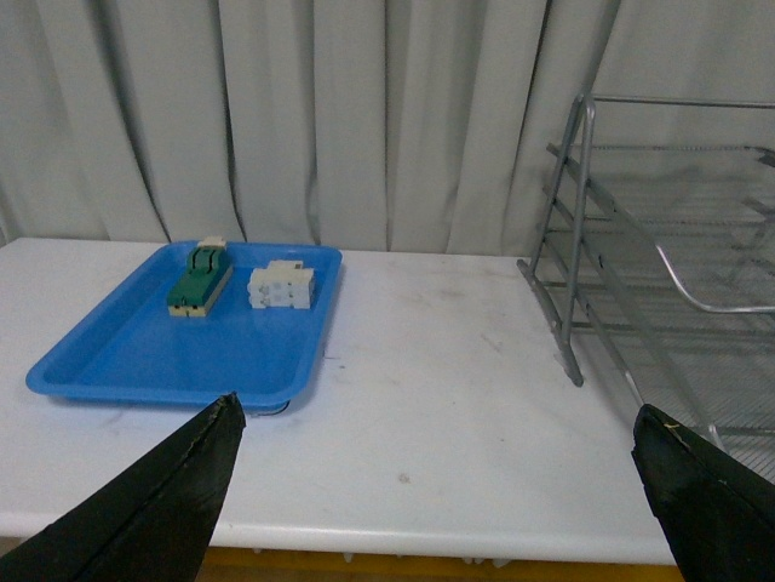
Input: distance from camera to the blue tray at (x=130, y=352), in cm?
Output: 53.2 centimetres
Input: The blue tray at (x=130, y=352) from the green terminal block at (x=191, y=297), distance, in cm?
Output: 9.2 centimetres
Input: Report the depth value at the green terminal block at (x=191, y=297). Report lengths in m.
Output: 0.582 metres
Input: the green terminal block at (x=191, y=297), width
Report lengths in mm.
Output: 51 millimetres
